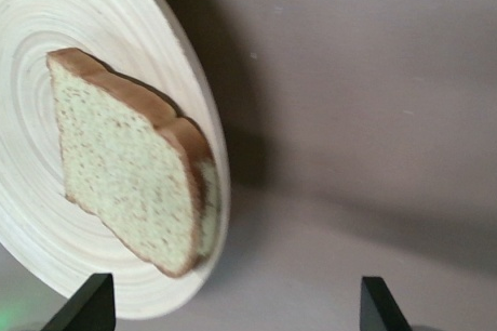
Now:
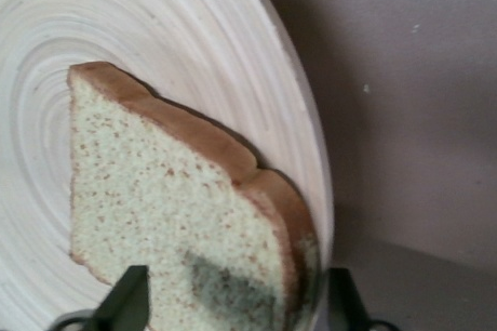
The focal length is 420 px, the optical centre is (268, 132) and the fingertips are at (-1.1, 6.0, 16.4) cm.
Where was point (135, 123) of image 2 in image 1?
[93, 92]
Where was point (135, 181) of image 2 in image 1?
[99, 133]
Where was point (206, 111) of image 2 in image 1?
[144, 80]
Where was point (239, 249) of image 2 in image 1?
[163, 172]
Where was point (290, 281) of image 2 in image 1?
[193, 189]
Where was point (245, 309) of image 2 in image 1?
[172, 214]
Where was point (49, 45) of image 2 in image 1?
[33, 37]
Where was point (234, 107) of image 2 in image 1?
[159, 75]
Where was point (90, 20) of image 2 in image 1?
[59, 16]
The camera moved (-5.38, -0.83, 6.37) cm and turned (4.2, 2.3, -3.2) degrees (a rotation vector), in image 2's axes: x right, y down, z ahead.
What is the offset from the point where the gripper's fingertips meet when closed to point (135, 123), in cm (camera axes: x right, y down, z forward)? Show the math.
Match in image 1: (93, 92)
Lens distortion: small
Corrected for the turn = (93, 92) rotated by (-4.2, -2.3, 3.2) degrees = (76, 112)
Disparity in x = 76 - 135 = -59 px
Pixels from centre = 76 - 268 = -192 px
Depth = (focal length × move right - pixels from centre × move ahead) / disparity = (420 × (-5.38) - (-192) × 6.37) / (-59) = (-2259.6 - (-1223.04)) / (-59) = -1036.56 / (-59) = 17.6 cm
Right of the camera = (x - centre x) × depth / focal length = (135 - 268) × 17.6 / 420 = -5.6 cm
Down from the camera = (y - centre y) × depth / focal length = (123 - 132) × 17.6 / 420 = -0.4 cm
Offset = (right, down, depth) - fingertips = (-5.6, -0.4, 17.6) - (-1.1, 6.0, 16.4) = (-4.5, -6.4, 1.2) cm
If I closed now, would that point be between the fingertips? no
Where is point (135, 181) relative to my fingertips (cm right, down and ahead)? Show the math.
Match in image 1: (99, 133)
Lens distortion: small
Corrected for the turn = (99, 133) rotated by (-4.2, -2.3, 3.2) degrees = (78, 154)
Disparity in x = 78 - 135 = -57 px
Pixels from centre = 78 - 268 = -190 px
Depth = (focal length × move right - pixels from centre × move ahead) / disparity = (420 × (-5.38) - (-190) × 6.37) / (-57) = (-2259.6 - (-1210.3)) / (-57) = -1049.3 / (-57) = 18.4 cm
Right of the camera = (x - centre x) × depth / focal length = (135 - 268) × 18.4 / 420 = -5.8 cm
Down from the camera = (y - centre y) × depth / focal length = (181 - 132) × 18.4 / 420 = 2.1 cm
Offset = (right, down, depth) - fingertips = (-5.8, 2.1, 18.4) - (-1.1, 6.0, 16.4) = (-4.7, -3.9, 2.0) cm
If I closed now, would that point be between the fingertips? no
